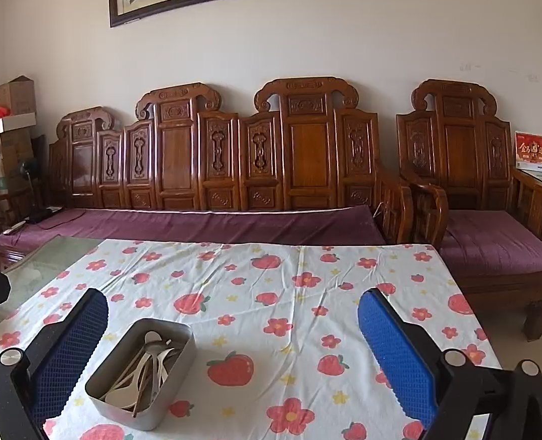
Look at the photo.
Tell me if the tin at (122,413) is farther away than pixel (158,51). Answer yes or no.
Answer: no
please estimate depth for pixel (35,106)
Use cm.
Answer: 170.8 centimeters
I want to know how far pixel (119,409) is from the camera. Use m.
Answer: 0.329 meters
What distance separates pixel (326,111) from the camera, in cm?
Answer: 143.6 centimeters
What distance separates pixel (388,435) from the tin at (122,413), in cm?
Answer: 37.3 centimeters
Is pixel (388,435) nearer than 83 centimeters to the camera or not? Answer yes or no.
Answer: yes
